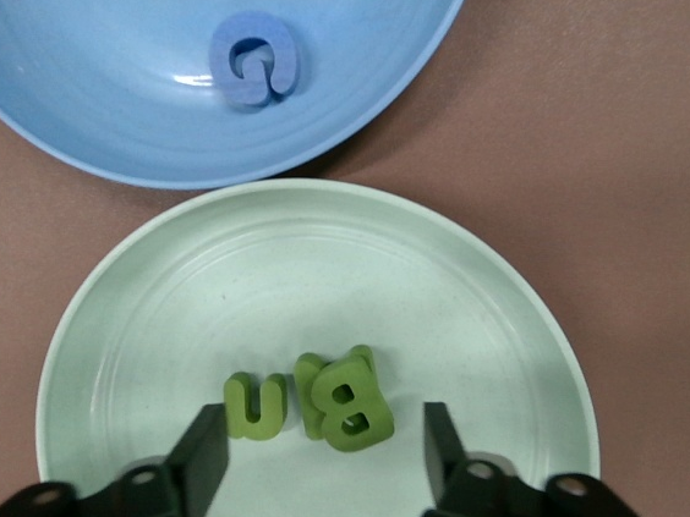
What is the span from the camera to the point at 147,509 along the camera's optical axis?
0.099 meters

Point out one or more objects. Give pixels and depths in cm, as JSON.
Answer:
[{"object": "green plate", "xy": [146, 307], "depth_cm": 18.4}]

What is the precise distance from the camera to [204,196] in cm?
15.5

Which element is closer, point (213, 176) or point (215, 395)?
point (213, 176)

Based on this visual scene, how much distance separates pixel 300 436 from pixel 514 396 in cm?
8.5

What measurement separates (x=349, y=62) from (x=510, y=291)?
0.315 feet

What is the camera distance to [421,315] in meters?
0.175

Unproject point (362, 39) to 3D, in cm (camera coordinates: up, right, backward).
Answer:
(7.7, 0.6, -16.4)

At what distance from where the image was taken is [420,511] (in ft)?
0.618

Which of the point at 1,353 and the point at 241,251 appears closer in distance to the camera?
the point at 241,251

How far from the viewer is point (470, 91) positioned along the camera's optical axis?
0.168m

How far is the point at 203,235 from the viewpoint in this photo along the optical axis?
0.561 ft

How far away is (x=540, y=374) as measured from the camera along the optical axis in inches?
6.39

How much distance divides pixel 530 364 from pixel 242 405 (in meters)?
0.105

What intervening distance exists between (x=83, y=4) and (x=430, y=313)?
0.173m

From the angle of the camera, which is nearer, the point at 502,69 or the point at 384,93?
the point at 384,93

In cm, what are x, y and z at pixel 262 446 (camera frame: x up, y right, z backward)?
(-7.6, -3.3, -19.4)

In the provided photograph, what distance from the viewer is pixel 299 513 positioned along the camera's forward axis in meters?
0.196
